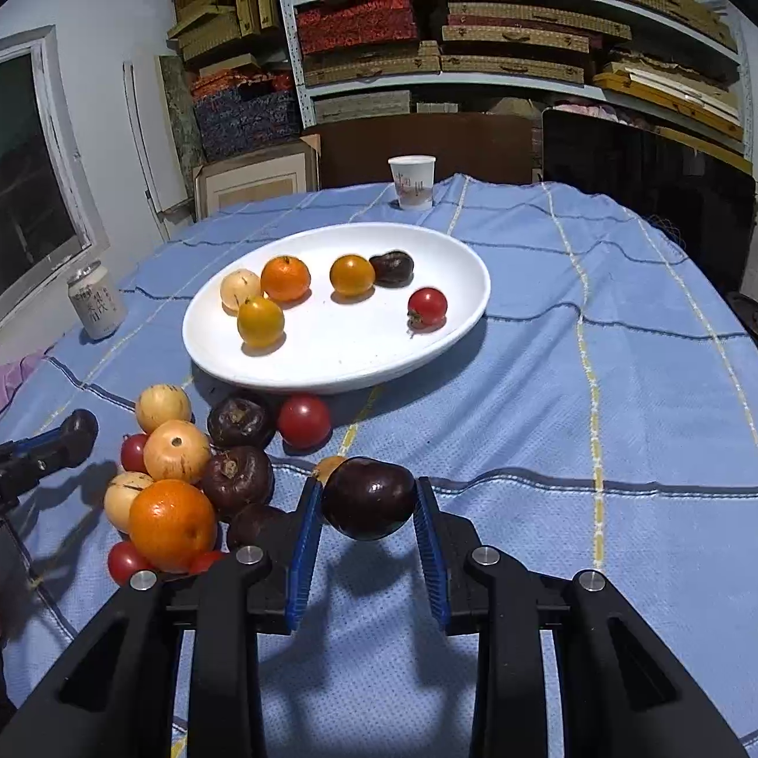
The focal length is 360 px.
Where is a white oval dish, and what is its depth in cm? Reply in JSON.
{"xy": [460, 257], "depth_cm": 30.2}
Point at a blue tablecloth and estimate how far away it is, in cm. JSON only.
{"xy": [659, 409], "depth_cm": 18.8}
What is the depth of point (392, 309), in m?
0.292
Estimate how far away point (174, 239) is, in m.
0.578
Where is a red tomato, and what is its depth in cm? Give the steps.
Location: (427, 306)
Edge pixels: (427, 287), (427, 332)
Size in the image = 332 − 287 = 45 px
Actual size ≈ 3.4 cm
Distance from the camera = focal length × actual size / size in the image = 360 × 3.4 / 45 = 27.2 cm
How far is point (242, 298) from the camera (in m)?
0.301
